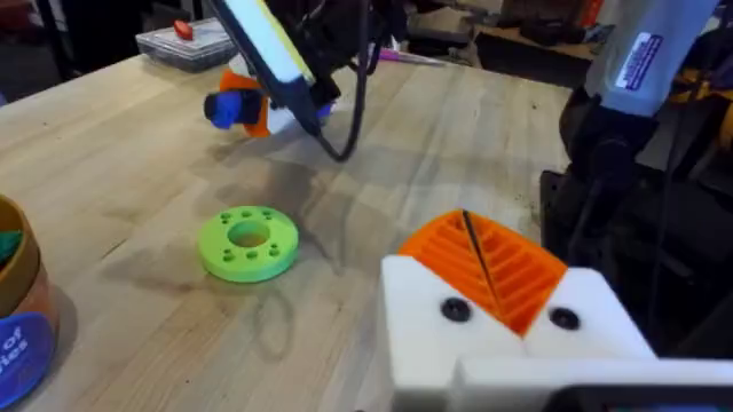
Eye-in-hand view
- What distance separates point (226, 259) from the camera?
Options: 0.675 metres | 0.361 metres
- 0.361 metres
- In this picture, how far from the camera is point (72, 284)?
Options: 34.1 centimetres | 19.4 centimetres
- 34.1 centimetres
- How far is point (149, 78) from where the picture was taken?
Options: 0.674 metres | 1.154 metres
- 0.674 metres
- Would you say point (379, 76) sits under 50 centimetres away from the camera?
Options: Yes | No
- No
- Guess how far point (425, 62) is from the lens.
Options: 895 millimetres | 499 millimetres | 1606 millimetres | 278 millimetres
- 895 millimetres
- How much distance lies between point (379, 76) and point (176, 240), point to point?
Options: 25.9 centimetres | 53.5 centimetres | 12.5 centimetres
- 53.5 centimetres
